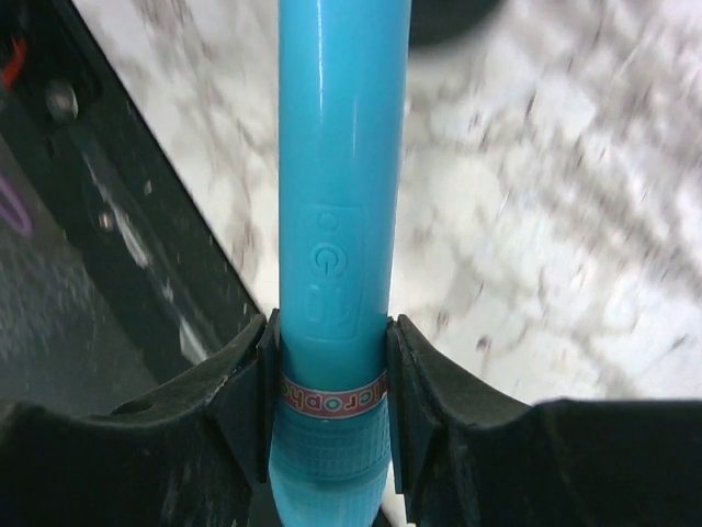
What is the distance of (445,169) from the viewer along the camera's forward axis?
0.29m

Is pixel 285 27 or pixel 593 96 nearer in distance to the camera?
pixel 285 27

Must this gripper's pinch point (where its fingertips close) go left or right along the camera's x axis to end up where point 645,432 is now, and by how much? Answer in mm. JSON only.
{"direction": "right", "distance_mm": 28}

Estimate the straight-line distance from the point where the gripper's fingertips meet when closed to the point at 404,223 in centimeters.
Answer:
16.8

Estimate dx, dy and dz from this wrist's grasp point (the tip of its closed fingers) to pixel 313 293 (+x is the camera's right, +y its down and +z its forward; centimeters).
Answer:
(-0.5, -1.2, -3.4)

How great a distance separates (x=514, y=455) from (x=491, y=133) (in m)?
0.27

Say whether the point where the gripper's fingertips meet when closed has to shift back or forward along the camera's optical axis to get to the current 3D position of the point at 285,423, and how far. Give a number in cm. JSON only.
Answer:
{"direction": "back", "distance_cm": 2.1}

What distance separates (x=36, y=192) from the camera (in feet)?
1.24

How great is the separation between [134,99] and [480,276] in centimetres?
30.0

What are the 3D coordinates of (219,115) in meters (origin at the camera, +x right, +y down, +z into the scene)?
(-0.101, -0.114, 0.323)

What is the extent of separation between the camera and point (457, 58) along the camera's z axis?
274mm

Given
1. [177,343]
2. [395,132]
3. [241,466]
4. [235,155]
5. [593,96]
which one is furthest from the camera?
[177,343]

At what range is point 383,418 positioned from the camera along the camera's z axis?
0.13 meters

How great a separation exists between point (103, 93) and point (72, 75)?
0.096 ft

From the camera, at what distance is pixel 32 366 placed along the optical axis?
420 mm

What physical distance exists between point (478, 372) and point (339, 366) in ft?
0.72

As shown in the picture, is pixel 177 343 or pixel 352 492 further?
pixel 177 343

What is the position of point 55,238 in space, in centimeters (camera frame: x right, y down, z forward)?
(-26.9, -2.5, 38.2)

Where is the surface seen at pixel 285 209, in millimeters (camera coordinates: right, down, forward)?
(-18, -15, 115)

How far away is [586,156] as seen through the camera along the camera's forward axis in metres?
0.27

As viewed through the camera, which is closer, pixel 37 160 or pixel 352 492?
pixel 352 492

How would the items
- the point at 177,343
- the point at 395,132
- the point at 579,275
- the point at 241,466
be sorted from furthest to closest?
the point at 177,343 → the point at 579,275 → the point at 395,132 → the point at 241,466

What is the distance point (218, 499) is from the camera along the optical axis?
7.1 centimetres

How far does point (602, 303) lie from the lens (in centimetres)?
28.1

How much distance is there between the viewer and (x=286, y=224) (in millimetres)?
116

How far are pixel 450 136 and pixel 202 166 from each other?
0.19m

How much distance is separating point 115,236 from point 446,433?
1.257ft
